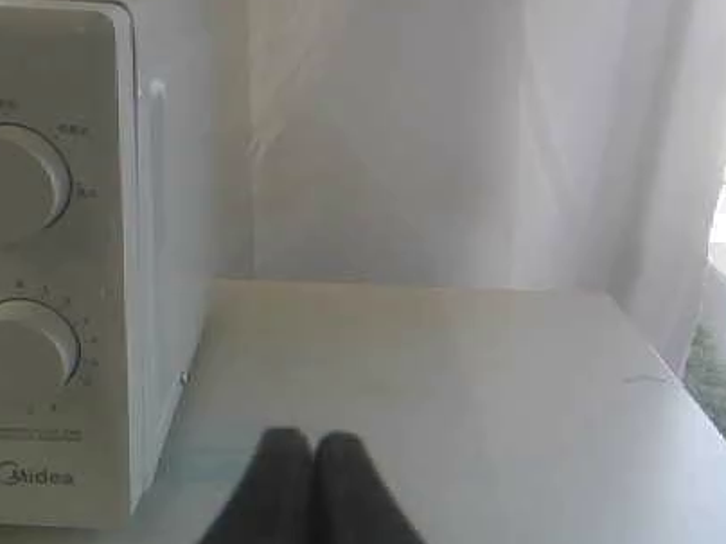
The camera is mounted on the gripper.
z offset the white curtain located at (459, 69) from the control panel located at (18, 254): 0.323m
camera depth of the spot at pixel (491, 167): 0.690m
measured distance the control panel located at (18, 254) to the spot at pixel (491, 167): 0.428m
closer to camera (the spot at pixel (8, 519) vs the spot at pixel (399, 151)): the spot at pixel (8, 519)
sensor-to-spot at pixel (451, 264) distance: 0.718m
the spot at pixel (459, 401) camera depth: 0.527m
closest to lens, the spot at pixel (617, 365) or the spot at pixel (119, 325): the spot at pixel (119, 325)
